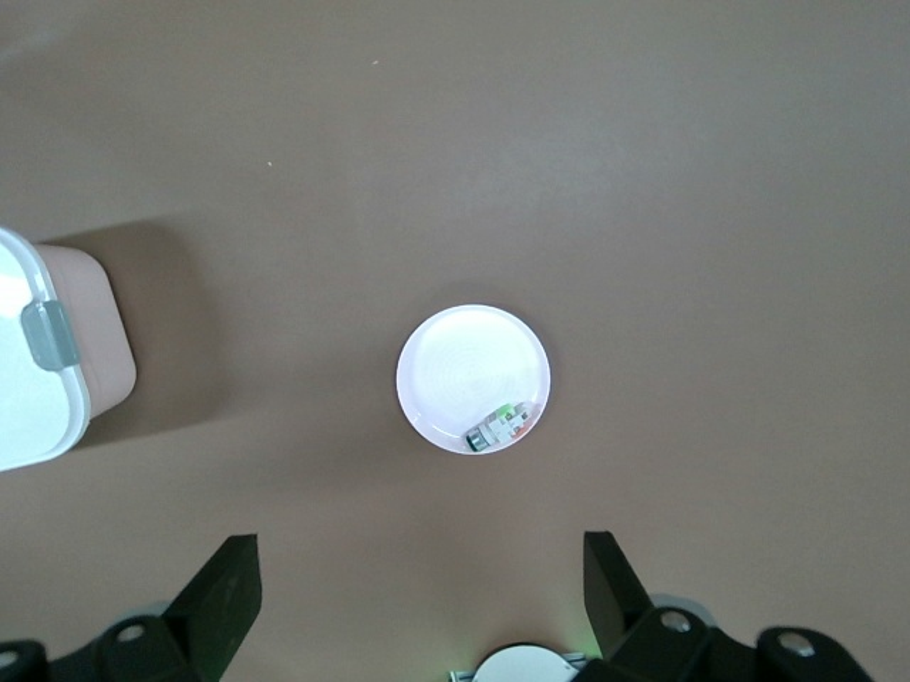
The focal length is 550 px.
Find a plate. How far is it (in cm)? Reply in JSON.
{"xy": [472, 361], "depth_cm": 66.9}
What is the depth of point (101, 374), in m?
0.594
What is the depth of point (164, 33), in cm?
61.5
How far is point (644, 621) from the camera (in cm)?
10.6
